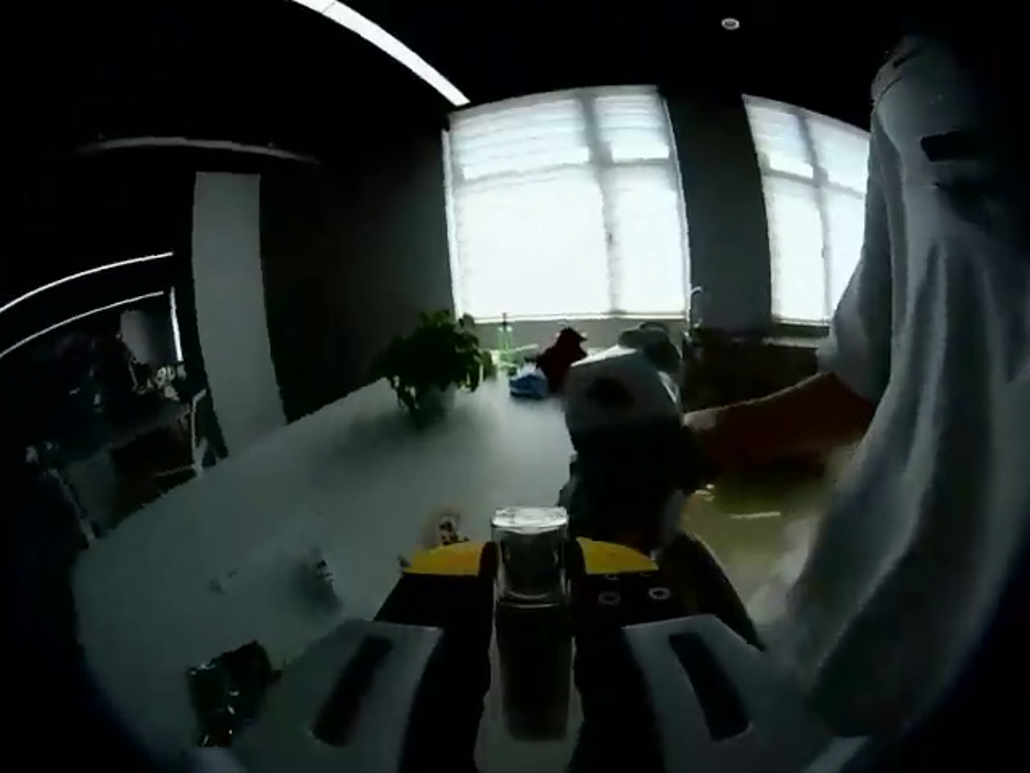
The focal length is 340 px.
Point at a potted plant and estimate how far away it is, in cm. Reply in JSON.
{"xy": [430, 361], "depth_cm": 103.7}
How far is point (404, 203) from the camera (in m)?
2.454
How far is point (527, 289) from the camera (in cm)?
253.1
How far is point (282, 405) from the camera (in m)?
2.617
